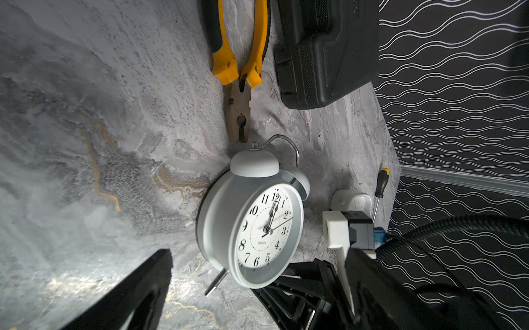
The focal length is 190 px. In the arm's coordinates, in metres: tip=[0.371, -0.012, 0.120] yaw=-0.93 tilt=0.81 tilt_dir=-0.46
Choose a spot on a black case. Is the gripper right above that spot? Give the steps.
Black case: pixel (323, 51)
Going straight down, the gripper lands at: (181, 201)
Gap right in the picture ≈ 0.128 m
Gap up in the picture ≈ 0.139 m
Picture right, in the arm's axes = (cos(yaw), sin(yaw)) = (cos(-0.93), sin(-0.93)) = (0.598, -0.802)
Picture up, in the arm's axes = (-sin(yaw), cos(yaw)) = (0.802, 0.598)
Move = gap right * picture right + gap up * picture up = 0.128 * (0.598, -0.802) + 0.139 * (0.802, 0.598) = (0.188, -0.020) m
New position = tip + move = (0.371, -0.012) + (0.188, -0.020) = (0.559, -0.032) m
Distance to move = sqrt(0.188^2 + (-0.020)^2) = 0.189 m
Lined up (within 0.02 m)? 0.189 >= 0.02, so no
